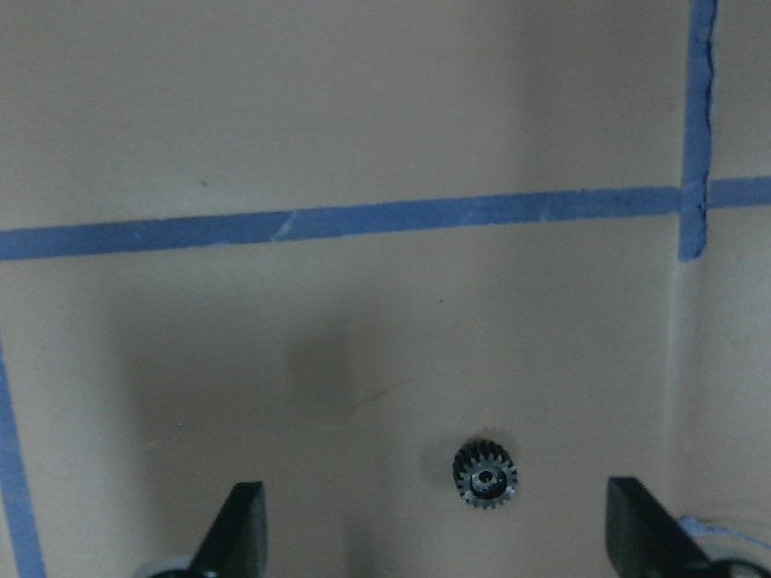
1. The small dark toothed bearing gear: how far in front of the fingers, along the direction the hand points (m)? Answer in JSON.
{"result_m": 0.039}
2. How far apart sideways are the gripper tips and the small dark toothed bearing gear, and in what direction (m)? Answer in JSON. Use signs: + is left.
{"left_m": -0.021}
